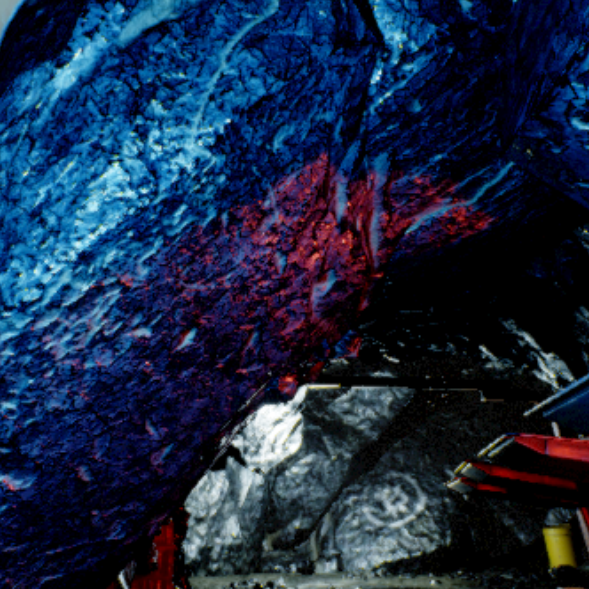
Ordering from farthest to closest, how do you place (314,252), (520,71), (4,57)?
(314,252) > (520,71) > (4,57)

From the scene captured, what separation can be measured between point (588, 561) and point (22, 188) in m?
16.0

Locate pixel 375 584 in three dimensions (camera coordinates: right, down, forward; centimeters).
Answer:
(187, 692, 1322)

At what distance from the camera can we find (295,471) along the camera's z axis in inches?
660

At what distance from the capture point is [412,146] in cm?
274

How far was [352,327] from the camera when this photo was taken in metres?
3.54

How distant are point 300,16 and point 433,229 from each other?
4.54 feet

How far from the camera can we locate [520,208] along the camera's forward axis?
3.28 metres

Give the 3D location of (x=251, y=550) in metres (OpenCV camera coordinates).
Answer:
(-1.26, 7.20, 15.34)

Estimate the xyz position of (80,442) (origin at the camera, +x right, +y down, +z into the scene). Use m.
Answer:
(-0.96, 0.67, 2.41)

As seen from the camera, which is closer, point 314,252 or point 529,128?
point 529,128

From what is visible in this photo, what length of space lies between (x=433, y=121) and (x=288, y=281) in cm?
96

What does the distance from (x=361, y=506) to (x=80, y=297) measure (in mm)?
16481

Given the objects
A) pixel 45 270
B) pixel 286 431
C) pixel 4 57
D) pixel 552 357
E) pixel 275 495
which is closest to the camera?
pixel 45 270

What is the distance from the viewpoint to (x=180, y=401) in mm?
2669

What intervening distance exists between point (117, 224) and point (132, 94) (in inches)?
17.9

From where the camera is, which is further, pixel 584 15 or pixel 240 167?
pixel 240 167

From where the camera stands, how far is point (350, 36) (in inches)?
89.3

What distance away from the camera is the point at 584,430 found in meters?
4.30

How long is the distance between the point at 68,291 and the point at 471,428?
17379 millimetres

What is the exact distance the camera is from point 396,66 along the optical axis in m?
2.46

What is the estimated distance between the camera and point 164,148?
202 cm

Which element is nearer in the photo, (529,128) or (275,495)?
(529,128)
